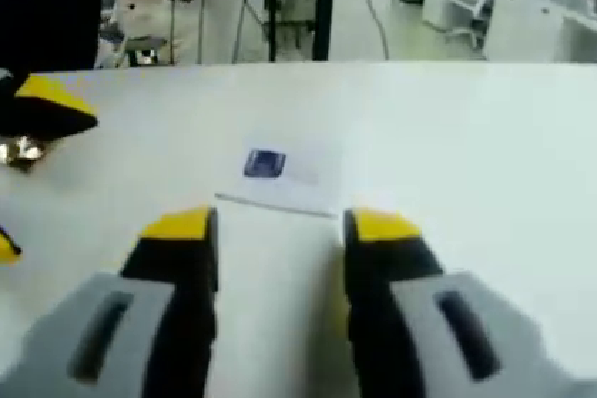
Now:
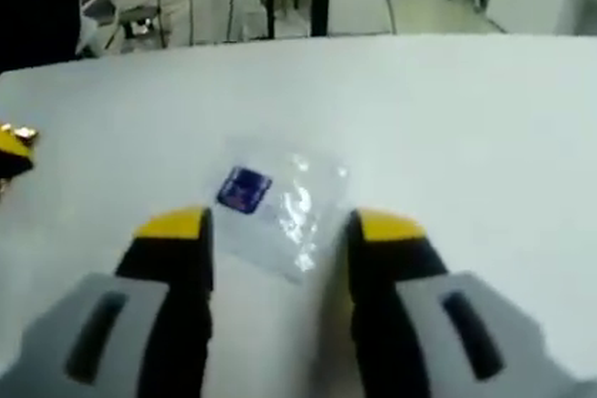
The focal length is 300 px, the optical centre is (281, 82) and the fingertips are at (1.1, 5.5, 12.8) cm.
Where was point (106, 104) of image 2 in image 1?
[132, 106]
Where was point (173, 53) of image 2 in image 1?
[194, 69]
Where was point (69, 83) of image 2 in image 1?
[95, 87]
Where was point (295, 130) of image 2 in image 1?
[299, 137]
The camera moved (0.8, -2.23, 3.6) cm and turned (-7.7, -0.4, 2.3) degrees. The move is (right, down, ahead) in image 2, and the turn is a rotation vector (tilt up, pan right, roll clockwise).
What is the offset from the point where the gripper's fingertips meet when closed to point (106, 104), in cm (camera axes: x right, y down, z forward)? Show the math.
In image 1: (132, 106)
Lens distortion: significant, but it mostly cancels in the depth
With the camera's turn undone = (132, 106) rotated by (7.7, 0.4, -2.3) degrees = (135, 71)
Parallax in y = 71 - 104 = -33 px
Pixels from centre = 71 - 82 = -11 px
Depth = (focal length · move down - pixels from centre · move ahead) / parallax = (300 · (-2.23) - (-11) · 3.6) / (-33) = (-669 - (-39.6)) / (-33) = -629.4 / (-33) = 19.1 cm
Right of the camera ≈ -12.7 cm
Down from the camera ≈ 1.7 cm
Offset = (right, down, depth) - fingertips = (-12.7, 1.7, 19.1) - (1.1, 5.5, 12.8) = (-13.8, -3.8, 6.3) cm
Between the fingers? no
